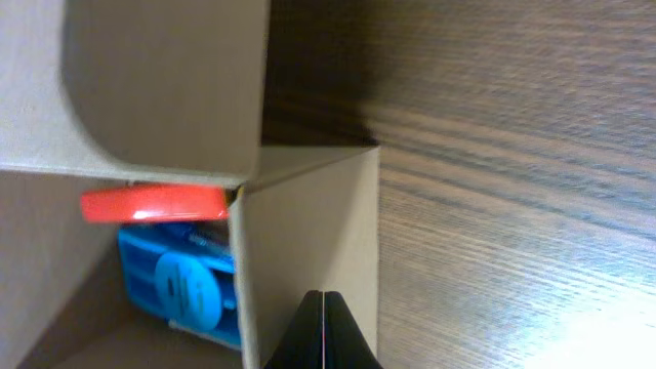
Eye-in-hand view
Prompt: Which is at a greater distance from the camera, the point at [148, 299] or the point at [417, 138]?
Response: The point at [148, 299]

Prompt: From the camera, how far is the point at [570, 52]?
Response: Approx. 0.121 meters

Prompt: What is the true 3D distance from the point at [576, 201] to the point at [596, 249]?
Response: Approx. 0.021 meters

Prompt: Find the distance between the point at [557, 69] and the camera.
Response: Approx. 0.124 meters

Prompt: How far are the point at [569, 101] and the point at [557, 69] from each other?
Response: Approx. 0.013 meters

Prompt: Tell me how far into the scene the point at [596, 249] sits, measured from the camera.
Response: Approx. 0.130 meters

